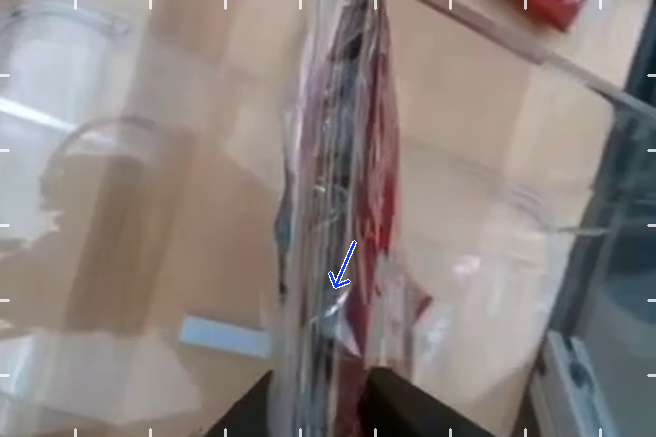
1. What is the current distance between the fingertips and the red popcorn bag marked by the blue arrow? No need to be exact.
1in.
